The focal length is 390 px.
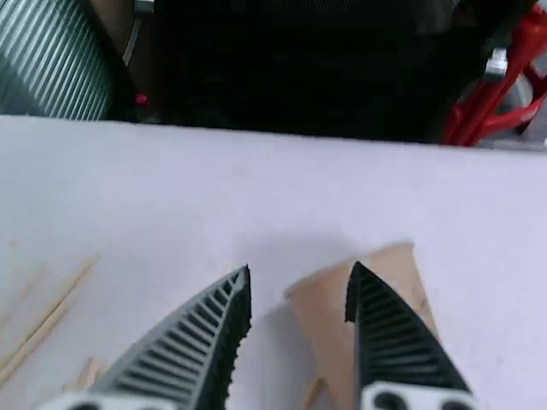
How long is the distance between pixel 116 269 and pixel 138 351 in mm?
183

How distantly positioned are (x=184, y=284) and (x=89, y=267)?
65 millimetres

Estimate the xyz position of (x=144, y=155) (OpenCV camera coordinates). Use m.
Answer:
(-0.099, -0.038, 0.299)

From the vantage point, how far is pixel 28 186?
0.942 feet

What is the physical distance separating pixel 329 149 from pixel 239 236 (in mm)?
99

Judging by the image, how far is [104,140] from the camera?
30.6 cm

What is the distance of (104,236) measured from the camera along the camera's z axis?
26.8 cm

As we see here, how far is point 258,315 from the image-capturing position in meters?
0.24

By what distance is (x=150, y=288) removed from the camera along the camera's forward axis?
0.25m

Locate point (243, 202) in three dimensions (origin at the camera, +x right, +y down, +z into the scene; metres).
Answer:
(-0.021, -0.002, 0.280)

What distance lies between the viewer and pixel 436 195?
282 mm

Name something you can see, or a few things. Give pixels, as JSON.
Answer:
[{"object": "cup", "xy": [329, 326]}]

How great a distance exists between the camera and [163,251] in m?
0.26

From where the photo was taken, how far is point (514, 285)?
25.3cm
